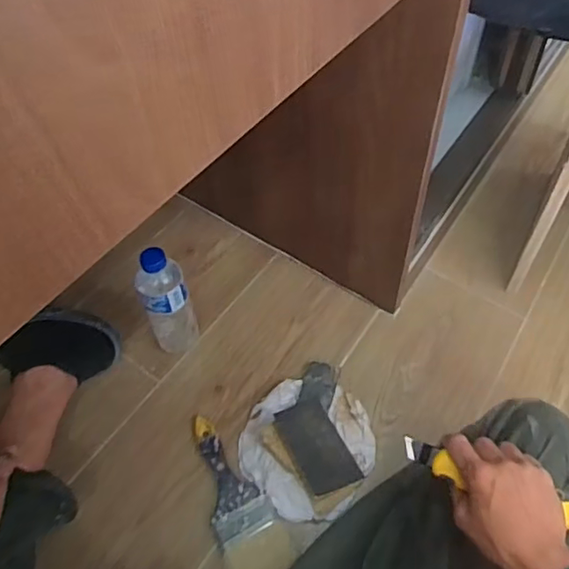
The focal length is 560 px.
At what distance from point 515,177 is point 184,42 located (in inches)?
39.32

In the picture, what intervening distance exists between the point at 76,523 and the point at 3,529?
16.4cm

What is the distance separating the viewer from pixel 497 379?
33.11 inches

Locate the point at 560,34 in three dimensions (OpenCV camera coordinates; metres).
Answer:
(0.281, -0.253, 0.525)

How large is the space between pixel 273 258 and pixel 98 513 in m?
0.443

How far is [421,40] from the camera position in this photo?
51.9cm

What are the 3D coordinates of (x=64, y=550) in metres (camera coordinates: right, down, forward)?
(-0.258, 0.309, 0.738)

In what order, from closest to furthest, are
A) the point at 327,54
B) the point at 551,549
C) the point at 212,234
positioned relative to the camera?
the point at 327,54
the point at 551,549
the point at 212,234

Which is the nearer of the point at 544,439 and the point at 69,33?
the point at 69,33

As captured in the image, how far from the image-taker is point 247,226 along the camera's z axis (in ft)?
3.268

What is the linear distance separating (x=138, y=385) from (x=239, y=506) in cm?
22.4

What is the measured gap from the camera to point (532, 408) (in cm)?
61.6

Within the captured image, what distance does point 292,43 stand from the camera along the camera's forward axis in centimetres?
29.5

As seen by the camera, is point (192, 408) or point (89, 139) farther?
point (192, 408)

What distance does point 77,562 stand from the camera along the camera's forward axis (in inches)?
28.58

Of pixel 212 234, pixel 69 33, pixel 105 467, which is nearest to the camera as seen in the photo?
pixel 69 33

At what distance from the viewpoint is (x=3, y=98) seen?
0.178m

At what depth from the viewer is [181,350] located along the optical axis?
0.878m

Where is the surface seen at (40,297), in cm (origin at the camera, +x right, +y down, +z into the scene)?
(-9.8, 0.4, 23.8)

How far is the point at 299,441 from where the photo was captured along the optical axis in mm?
764

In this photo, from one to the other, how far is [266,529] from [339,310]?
1.090 ft

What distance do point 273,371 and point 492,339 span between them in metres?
0.343
